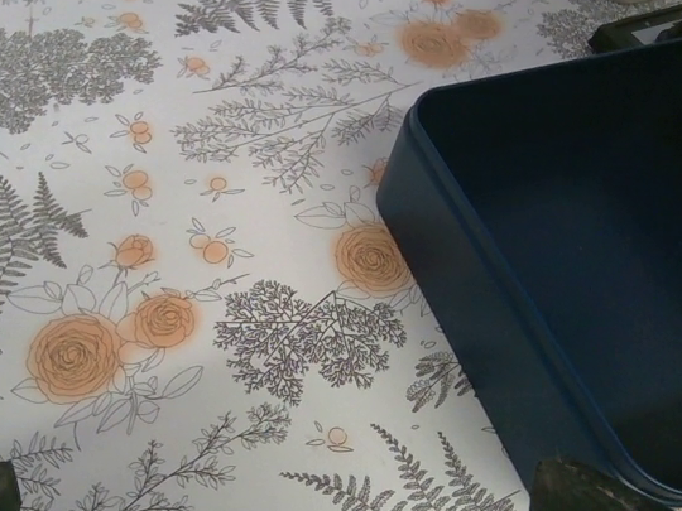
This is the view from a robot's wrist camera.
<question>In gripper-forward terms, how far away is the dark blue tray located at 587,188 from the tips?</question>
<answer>0.22 meters</answer>
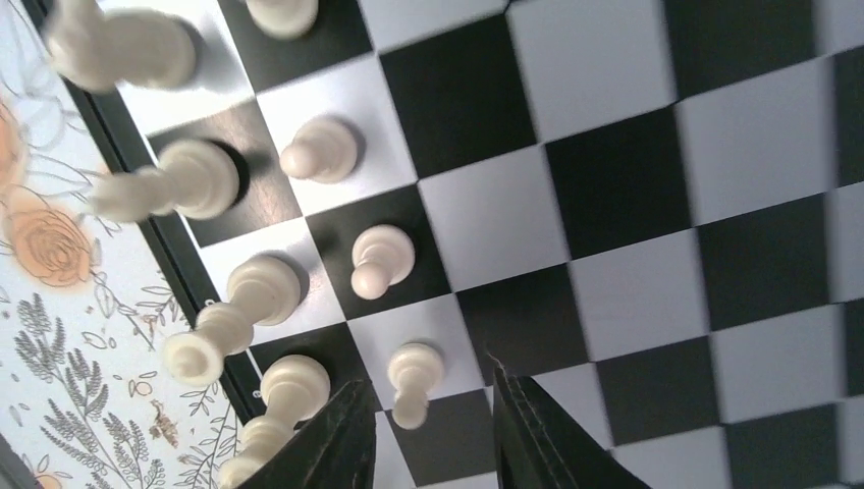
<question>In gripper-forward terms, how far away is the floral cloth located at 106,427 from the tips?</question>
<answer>0.04 meters</answer>
